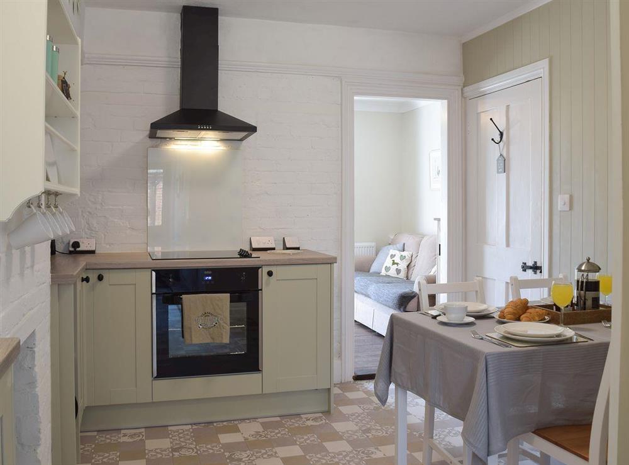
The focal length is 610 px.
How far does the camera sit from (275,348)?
3.60 m

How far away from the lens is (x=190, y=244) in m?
4.09

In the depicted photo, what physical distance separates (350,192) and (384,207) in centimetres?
333

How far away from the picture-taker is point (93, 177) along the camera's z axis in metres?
3.90

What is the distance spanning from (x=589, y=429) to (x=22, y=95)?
2.00 m

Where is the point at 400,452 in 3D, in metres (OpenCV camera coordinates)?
(0.38, 0.97, 2.70)

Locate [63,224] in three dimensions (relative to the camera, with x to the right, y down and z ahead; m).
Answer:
(-0.78, -0.02, 1.91)

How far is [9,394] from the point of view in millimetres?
1316

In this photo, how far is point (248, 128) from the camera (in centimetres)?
365

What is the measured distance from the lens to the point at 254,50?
415 centimetres

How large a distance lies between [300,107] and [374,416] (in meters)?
2.11

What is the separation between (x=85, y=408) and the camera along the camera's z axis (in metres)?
3.39

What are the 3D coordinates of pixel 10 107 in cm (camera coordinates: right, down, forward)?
(-71, -29, 142)

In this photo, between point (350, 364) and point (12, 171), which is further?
point (350, 364)

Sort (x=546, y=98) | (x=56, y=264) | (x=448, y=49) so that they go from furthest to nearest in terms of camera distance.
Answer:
(x=448, y=49) > (x=546, y=98) > (x=56, y=264)

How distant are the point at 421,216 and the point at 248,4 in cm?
393

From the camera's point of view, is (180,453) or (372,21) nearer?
(180,453)

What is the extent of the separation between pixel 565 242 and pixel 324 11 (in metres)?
2.09

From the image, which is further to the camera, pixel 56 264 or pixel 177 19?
pixel 177 19

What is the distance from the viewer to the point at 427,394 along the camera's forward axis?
2.38 meters

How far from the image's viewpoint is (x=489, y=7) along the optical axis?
12.7ft

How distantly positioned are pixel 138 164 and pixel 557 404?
2.93 metres

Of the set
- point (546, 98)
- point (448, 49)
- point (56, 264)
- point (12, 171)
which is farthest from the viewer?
point (448, 49)
